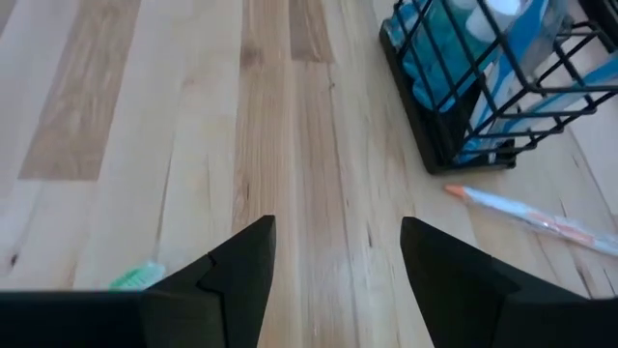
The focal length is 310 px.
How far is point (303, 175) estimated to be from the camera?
9.00 inches

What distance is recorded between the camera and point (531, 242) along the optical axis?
0.235 meters

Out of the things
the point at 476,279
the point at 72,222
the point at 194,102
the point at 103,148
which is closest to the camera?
the point at 476,279

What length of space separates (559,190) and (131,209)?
0.329 m

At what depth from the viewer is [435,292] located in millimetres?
81

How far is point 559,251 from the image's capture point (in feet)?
0.772

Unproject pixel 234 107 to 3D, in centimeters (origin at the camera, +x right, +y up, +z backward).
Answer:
(-5.8, 5.2, -24.3)

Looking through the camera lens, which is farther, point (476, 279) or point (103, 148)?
point (103, 148)

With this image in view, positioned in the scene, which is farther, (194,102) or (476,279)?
(194,102)

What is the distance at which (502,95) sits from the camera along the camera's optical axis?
18.3 cm

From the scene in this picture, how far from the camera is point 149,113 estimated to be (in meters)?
0.230

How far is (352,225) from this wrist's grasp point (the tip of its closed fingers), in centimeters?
11.3

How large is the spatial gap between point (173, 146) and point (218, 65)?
8.2 centimetres

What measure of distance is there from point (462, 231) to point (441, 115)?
0.304 ft

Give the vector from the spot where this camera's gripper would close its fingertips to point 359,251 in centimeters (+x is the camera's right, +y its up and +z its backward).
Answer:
(2.4, -3.3, -10.3)

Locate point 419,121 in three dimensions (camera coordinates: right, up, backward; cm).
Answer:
(8.9, 4.3, -25.1)

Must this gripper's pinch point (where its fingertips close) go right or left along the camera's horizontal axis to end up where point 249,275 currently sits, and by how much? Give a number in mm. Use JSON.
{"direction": "left", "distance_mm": 25}

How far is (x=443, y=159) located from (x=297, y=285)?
14.2 centimetres

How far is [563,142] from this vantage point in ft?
0.927

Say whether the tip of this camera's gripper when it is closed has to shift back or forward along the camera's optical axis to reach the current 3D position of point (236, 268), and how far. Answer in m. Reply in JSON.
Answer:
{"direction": "back", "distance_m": 0.040}

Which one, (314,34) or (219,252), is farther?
(314,34)

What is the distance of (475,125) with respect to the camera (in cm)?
20.6

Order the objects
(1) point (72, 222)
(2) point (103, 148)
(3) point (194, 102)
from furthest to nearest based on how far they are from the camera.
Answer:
(3) point (194, 102), (2) point (103, 148), (1) point (72, 222)

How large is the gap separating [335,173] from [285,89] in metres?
0.083

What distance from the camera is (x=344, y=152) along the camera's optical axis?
0.795 ft

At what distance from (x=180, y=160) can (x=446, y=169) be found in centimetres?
19.6

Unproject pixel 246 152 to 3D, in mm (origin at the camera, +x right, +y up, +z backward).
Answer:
(-45, 17, -229)
